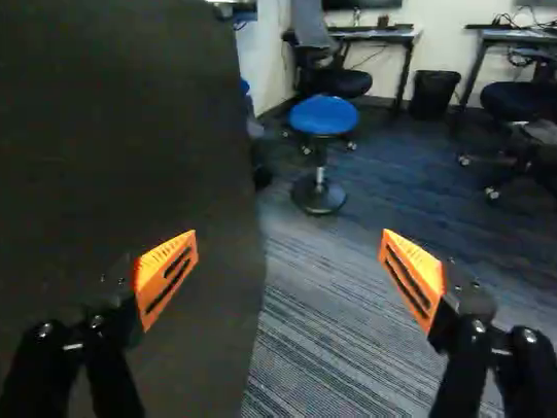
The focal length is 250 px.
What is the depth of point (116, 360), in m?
0.089
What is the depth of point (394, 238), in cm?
16.3
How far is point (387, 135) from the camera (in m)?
2.173
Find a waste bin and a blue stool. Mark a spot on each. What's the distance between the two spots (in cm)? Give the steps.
Waste bin: at (433, 93), depth ≈ 230.3 cm
Blue stool: at (322, 116), depth ≈ 111.7 cm
Offset in the image plane ≈ 135.2 cm
Depth offset = 230.3 − 111.7 = 118.6 cm
Total distance = √(offset in the image plane² + depth offset²) = √(135.2² + 118.6²) = 179.8 cm
